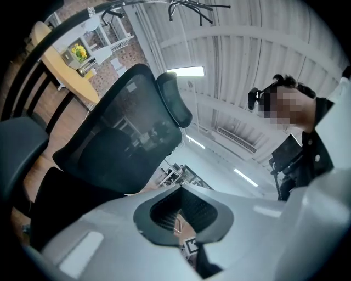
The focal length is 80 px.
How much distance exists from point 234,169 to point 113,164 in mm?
3528

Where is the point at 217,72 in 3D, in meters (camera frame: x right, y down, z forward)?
(0.895, -1.513, 1.393)

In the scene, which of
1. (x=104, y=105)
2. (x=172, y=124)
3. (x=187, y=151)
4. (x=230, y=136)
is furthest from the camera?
(x=187, y=151)

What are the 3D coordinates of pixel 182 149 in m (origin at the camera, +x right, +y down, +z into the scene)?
(0.303, 0.447, 4.293)

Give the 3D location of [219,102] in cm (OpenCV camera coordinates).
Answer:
(109.0, -100.8, 187.1)

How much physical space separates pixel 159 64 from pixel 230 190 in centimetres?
539.7

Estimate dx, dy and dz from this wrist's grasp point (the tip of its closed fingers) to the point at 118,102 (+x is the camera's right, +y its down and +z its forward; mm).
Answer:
(-209, -189, 125)

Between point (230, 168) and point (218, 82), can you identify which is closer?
point (218, 82)

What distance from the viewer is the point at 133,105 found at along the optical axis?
11.19 inches

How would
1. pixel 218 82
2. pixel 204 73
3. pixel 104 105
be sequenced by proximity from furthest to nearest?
1. pixel 218 82
2. pixel 204 73
3. pixel 104 105

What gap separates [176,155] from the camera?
4202 millimetres

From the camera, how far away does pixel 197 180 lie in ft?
11.417

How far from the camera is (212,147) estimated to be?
3551 mm

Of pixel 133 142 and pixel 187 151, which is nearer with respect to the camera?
pixel 133 142

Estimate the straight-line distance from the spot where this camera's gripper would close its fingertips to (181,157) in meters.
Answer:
4.074

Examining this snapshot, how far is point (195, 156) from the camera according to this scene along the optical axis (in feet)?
13.381

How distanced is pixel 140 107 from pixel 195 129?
3264 millimetres

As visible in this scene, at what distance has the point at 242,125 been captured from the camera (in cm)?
188.7

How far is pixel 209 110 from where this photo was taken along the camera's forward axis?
2426 mm

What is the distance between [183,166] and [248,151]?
8.840 ft

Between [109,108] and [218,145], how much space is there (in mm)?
3199

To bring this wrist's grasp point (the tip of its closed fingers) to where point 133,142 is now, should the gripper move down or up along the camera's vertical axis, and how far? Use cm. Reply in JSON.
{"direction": "up", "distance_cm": 5.0}

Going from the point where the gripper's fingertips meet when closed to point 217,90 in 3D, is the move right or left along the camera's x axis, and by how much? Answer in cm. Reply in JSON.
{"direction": "right", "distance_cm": 100.2}

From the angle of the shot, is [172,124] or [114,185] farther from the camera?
[172,124]

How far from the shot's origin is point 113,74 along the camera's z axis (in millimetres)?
1468

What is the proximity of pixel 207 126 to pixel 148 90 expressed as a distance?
2.995 meters

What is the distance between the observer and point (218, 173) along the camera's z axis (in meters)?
3.539
